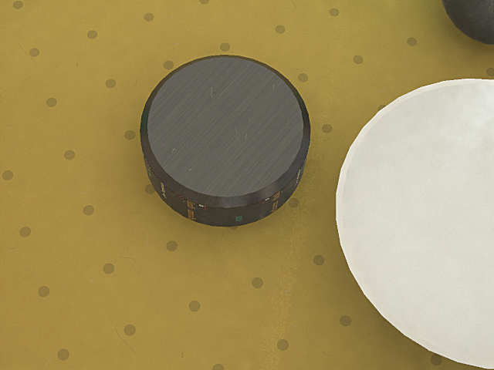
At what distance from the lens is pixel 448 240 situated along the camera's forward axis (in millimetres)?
441

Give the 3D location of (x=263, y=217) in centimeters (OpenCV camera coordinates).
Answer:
(0.8, 1.7, 44.2)

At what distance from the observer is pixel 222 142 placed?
0.42 metres

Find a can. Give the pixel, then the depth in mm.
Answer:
[225, 139], 425 mm

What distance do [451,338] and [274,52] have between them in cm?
18.4

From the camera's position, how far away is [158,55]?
483mm

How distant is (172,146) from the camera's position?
0.42 meters

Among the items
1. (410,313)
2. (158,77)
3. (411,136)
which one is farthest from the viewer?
(158,77)

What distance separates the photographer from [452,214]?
447 millimetres

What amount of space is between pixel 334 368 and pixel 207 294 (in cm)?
7.2

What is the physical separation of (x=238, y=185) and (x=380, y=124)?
0.08 metres

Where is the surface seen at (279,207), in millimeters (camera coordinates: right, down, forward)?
(16, 12, 444)

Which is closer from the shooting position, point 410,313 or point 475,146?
point 410,313

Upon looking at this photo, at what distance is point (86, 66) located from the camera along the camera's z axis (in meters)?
0.48

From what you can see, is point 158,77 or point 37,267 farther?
point 158,77

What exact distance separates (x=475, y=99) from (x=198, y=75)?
14.1 cm

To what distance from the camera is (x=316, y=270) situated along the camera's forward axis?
437mm

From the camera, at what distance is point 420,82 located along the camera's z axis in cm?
48.1
